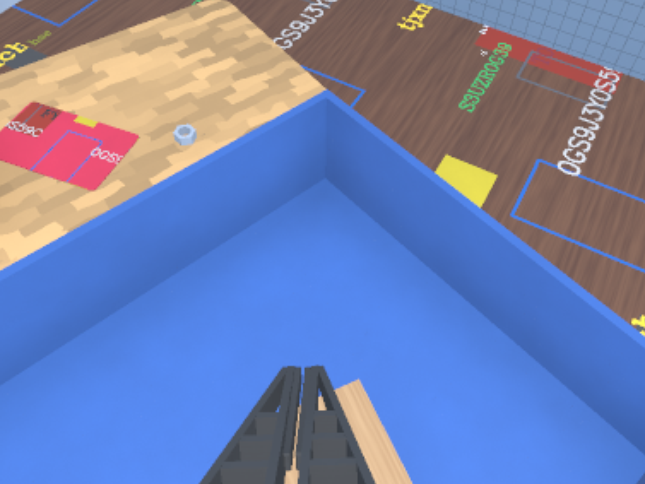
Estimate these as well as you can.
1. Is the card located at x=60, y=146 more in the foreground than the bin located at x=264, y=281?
no
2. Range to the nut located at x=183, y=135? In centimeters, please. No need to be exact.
41 cm
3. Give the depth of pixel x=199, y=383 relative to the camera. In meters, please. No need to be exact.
0.32 m
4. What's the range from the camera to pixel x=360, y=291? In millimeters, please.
348 mm
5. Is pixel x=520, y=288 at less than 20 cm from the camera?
no
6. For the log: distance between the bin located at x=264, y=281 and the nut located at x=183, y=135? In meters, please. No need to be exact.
0.13 m
